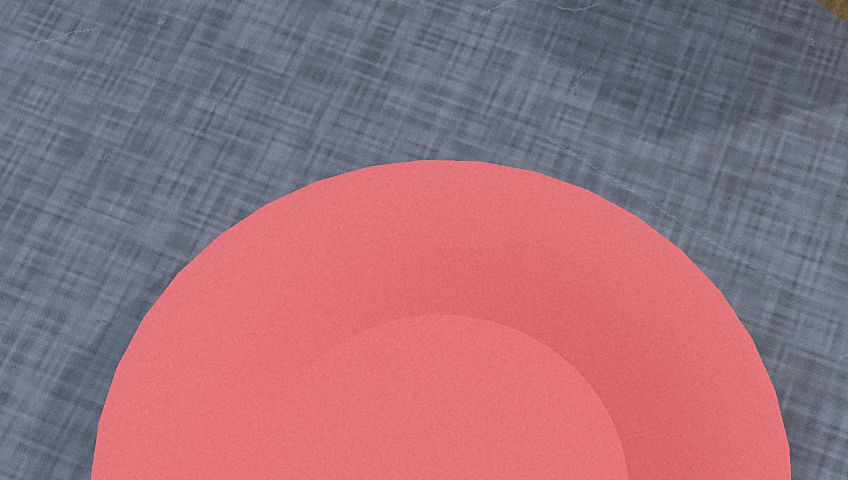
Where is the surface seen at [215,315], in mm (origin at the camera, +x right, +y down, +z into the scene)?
(-45, 16, 354)

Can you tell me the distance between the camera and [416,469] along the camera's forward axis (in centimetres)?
34.8

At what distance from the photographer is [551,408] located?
0.354 m

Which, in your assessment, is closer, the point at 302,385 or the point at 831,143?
the point at 302,385

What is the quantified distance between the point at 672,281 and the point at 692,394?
0.025 m

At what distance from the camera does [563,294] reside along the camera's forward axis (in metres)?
0.360

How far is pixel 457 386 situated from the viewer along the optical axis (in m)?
0.357

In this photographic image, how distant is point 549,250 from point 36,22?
144 mm

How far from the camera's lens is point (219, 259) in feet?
1.169

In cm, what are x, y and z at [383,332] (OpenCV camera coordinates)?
(-0.9, 2.1, 36.3)

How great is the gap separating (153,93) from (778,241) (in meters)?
0.154

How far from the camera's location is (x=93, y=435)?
357 mm

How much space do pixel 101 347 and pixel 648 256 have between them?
0.124 metres

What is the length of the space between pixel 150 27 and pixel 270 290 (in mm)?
87

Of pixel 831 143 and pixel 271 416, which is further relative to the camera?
pixel 831 143

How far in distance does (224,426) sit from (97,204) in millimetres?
69

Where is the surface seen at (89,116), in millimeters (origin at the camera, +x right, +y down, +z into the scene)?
(-81, -30, 394)

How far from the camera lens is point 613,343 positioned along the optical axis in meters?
0.356

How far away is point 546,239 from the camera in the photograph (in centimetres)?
36.2

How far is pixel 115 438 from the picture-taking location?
33.8cm
